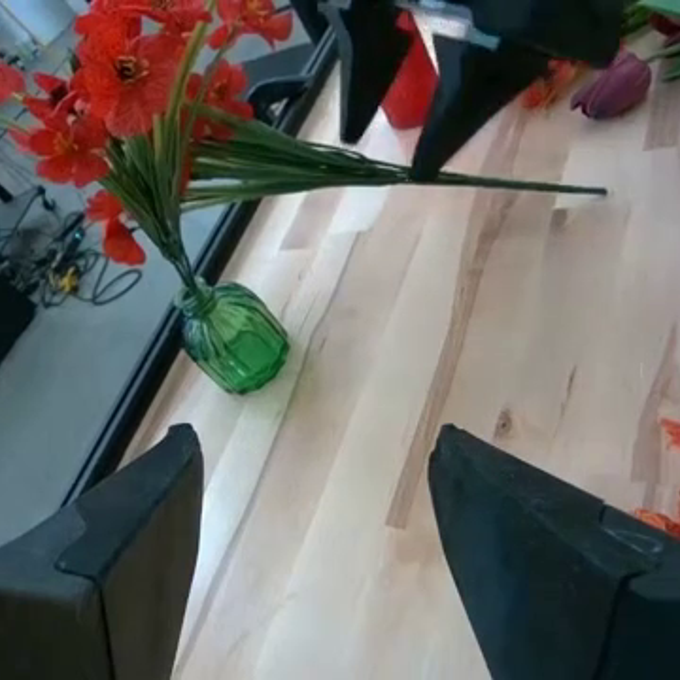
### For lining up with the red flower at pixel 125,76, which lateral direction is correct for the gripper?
left

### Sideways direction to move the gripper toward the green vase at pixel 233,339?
left

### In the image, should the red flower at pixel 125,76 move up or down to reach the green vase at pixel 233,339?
down

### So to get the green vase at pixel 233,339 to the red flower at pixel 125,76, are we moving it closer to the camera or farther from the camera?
closer

